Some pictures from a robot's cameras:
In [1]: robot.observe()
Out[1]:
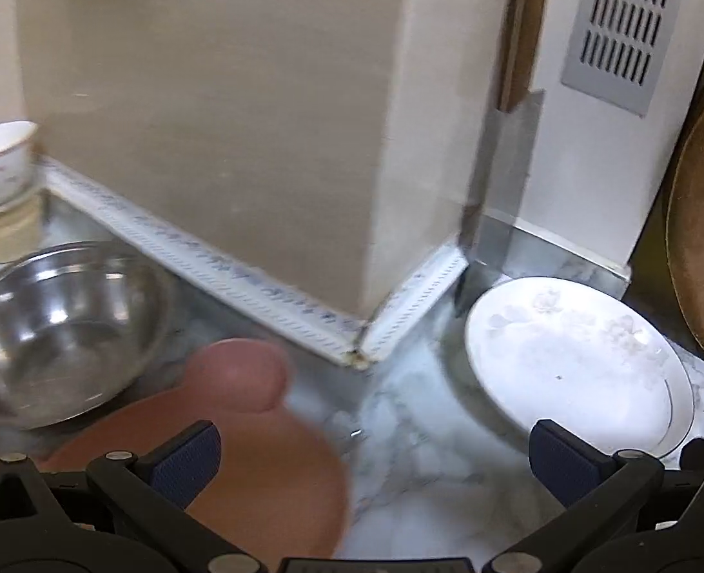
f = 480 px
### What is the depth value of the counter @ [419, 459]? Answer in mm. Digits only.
300

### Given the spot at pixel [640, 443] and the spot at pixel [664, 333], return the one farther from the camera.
spot at pixel [664, 333]

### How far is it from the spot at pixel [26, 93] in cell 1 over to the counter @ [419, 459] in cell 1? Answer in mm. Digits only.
542

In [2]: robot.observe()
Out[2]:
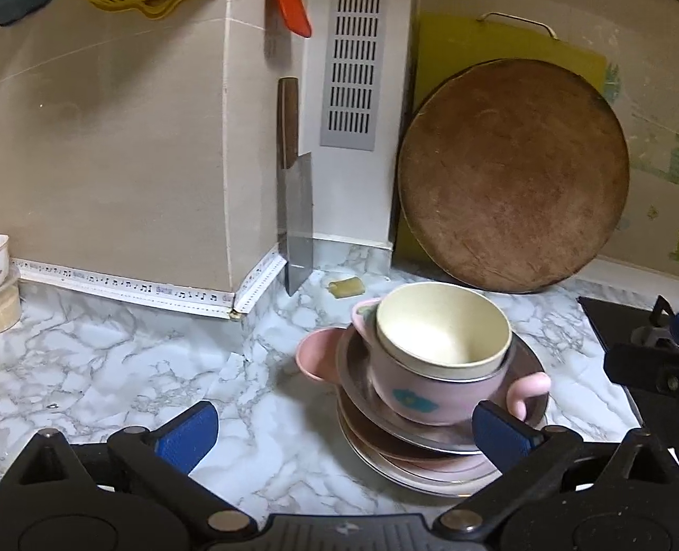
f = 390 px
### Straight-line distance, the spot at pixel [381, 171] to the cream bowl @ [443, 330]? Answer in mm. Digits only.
302

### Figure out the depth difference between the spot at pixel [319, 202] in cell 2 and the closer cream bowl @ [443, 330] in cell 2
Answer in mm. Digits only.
260

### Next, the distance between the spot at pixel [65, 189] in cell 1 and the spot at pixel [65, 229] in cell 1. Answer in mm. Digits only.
47

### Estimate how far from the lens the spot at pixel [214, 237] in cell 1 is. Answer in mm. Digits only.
333

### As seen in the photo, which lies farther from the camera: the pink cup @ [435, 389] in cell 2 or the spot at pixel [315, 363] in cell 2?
spot at pixel [315, 363] in cell 2

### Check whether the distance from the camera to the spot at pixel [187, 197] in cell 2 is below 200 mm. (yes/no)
No.

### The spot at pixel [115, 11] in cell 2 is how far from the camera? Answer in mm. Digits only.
291

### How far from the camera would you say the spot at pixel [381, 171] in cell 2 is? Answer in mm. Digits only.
570

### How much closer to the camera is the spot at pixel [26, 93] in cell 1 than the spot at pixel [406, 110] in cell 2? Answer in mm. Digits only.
131

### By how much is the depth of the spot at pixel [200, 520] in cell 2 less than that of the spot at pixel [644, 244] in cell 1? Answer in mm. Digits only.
342

